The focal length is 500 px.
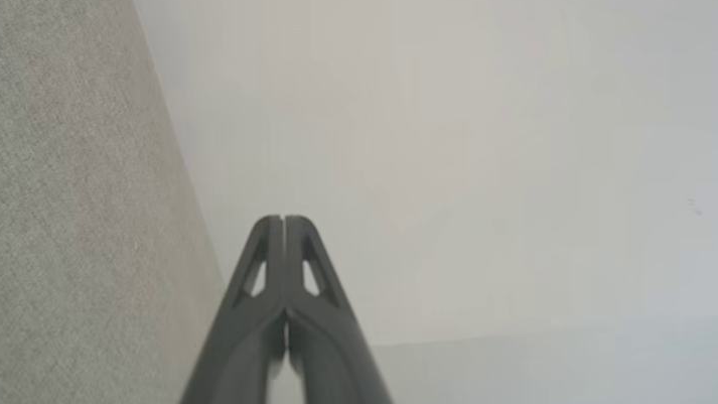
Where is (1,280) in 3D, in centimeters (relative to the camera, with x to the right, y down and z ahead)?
(-13.9, 3.1, 17.9)

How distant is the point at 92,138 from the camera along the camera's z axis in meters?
0.25

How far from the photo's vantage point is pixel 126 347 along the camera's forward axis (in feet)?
0.89

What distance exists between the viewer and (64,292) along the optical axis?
0.717 feet

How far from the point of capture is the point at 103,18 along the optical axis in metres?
0.28

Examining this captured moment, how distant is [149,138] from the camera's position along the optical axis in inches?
13.15

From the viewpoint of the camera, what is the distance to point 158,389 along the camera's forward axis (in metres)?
0.31

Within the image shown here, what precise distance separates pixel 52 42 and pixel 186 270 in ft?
0.67

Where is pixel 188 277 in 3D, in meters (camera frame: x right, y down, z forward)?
(-0.133, 0.058, 0.379)

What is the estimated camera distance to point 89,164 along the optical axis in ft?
0.81

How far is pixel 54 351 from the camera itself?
0.21m

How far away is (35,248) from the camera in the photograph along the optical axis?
0.654 ft

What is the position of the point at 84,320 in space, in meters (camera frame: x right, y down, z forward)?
(-0.134, 0.058, 0.233)

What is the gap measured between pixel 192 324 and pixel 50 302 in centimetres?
17.5
